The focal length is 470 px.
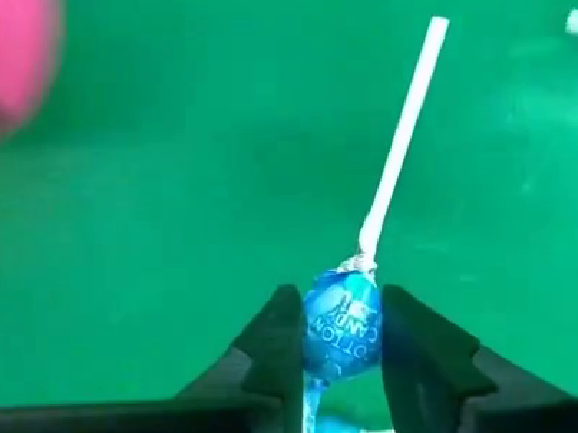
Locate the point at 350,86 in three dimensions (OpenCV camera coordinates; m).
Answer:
(0.019, -0.040, 0.143)

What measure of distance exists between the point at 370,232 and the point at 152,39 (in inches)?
3.63

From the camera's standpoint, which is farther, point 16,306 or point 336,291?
point 16,306

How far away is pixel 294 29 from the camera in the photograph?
14.0 centimetres

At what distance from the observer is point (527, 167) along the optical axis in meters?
0.14

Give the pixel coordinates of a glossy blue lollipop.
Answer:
[342,324]

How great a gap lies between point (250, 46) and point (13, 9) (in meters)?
0.07

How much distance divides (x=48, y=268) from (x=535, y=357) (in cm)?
18.1

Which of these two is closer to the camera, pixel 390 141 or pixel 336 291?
pixel 336 291

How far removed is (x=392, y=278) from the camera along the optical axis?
0.16 metres

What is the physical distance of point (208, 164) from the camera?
156mm

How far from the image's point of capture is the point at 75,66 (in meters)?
0.15

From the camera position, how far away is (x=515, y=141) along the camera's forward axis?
0.463 feet

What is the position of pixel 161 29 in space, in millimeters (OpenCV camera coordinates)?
(-39, -57, 145)

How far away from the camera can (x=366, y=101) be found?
14.4 cm

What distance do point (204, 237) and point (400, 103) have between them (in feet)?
0.26

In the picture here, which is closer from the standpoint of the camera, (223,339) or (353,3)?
(353,3)

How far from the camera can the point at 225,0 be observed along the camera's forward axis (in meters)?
0.14
